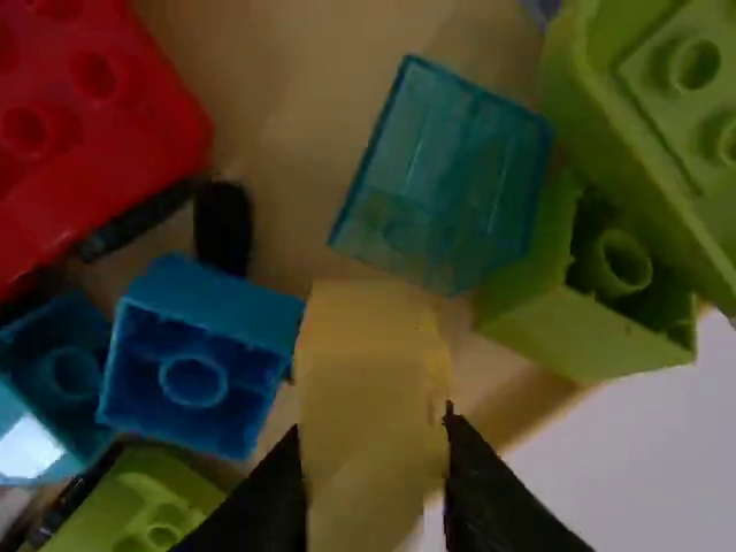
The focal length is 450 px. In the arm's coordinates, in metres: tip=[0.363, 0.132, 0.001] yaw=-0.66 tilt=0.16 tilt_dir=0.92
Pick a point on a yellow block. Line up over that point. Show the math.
Yellow block: pixel (375, 385)
Spot straight below the gripper: (380, 443)
Error right in the picture ≈ -0.001 m
Error up in the picture ≈ 0.026 m
Picture right, in the arm's axes = (cos(yaw), sin(yaw)) = (cos(-0.66), sin(-0.66)) = (0.790, -0.613)
Picture up, in the arm's axes = (-sin(yaw), cos(yaw)) = (0.613, 0.790)
Move = error right × picture right + error up × picture up = -0.001 × (0.790, -0.613) + 0.026 × (0.613, 0.790) = (0.015, 0.021) m
Goal = tip + move = (0.363, 0.132) + (0.015, 0.021) = (0.378, 0.153) m
Distance to move = √(0.015² + 0.021²) = 0.026 m
Lined up already (within 0.02 m)? 0.026 ≥ 0.02, so no
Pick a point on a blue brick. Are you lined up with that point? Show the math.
Blue brick: pixel (196, 355)
Spot straight below the gripper: (380, 443)
Error right in the picture ≈ -0.036 m
Error up in the picture ≈ 0.022 m
Picture right, in the arm's axes = (cos(yaw), sin(yaw)) = (cos(-0.66), sin(-0.66)) = (0.790, -0.613)
Picture up, in the arm's axes = (-sin(yaw), cos(yaw)) = (0.613, 0.790)
Move = error right × picture right + error up × picture up = -0.036 × (0.790, -0.613) + 0.022 × (0.613, 0.790) = (-0.015, 0.039) m
Goal = tip + move = (0.363, 0.132) + (-0.015, 0.039) = (0.348, 0.171) m
Distance to move = √((-0.015)² + 0.039²) = 0.042 m
Lined up (within 0.02 m)? 0.042 ≥ 0.02, so no
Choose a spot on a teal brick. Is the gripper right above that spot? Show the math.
Teal brick: pixel (442, 173)
Spot straight below the gripper: (380, 443)
Error right in the picture ≈ 0.011 m
Error up in the picture ≈ 0.056 m
Picture right, in the arm's axes = (cos(yaw), sin(yaw)) = (cos(-0.66), sin(-0.66)) = (0.790, -0.613)
Picture up, in the arm's axes = (-sin(yaw), cos(yaw)) = (0.613, 0.790)
Move = error right × picture right + error up × picture up = 0.011 × (0.790, -0.613) + 0.056 × (0.613, 0.790) = (0.043, 0.037) m
Goal = tip + move = (0.363, 0.132) + (0.043, 0.037) = (0.406, 0.169) m
Distance to move = √(0.043² + 0.037²) = 0.057 m
Lined up (within 0.02 m)? 0.057 ≥ 0.02, so no
